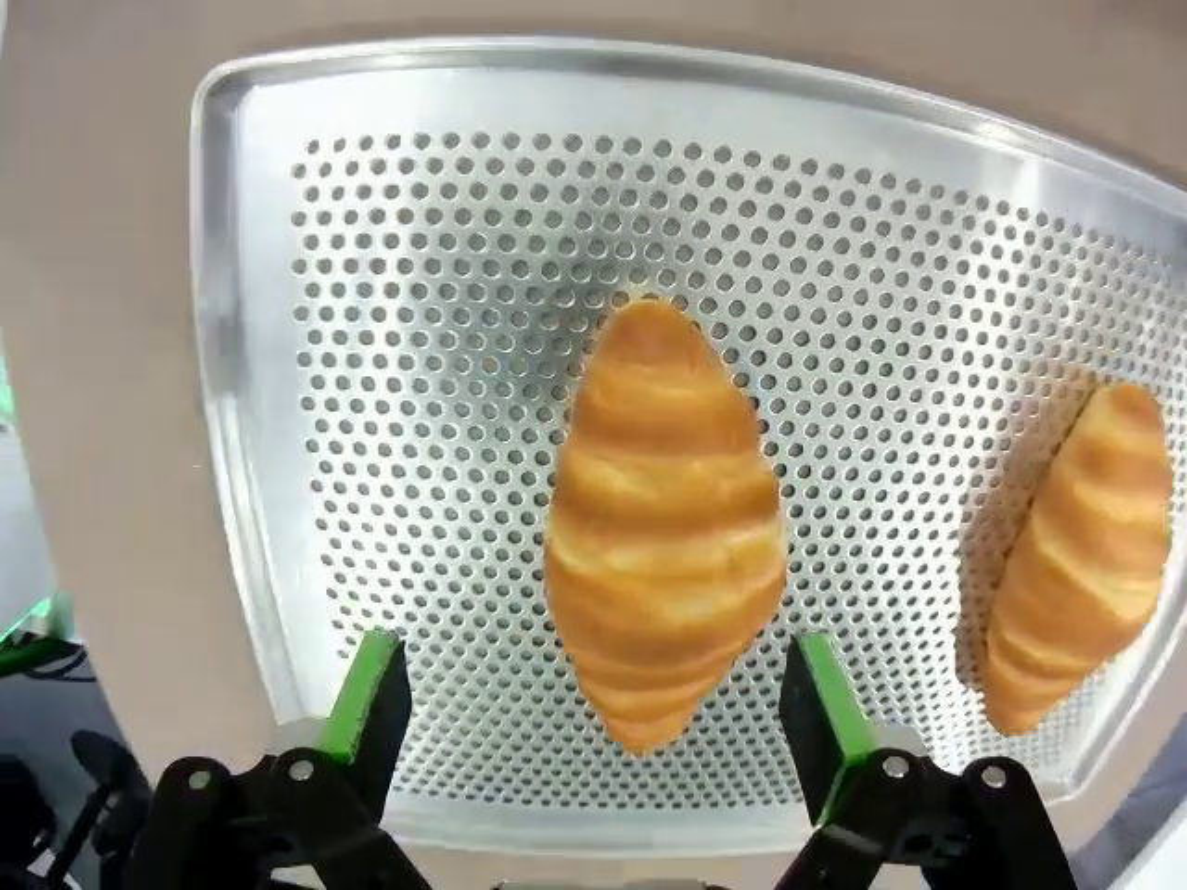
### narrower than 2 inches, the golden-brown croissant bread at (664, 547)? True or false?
false

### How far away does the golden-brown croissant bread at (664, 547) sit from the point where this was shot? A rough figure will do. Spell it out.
six inches

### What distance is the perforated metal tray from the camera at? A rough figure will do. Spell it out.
seven inches

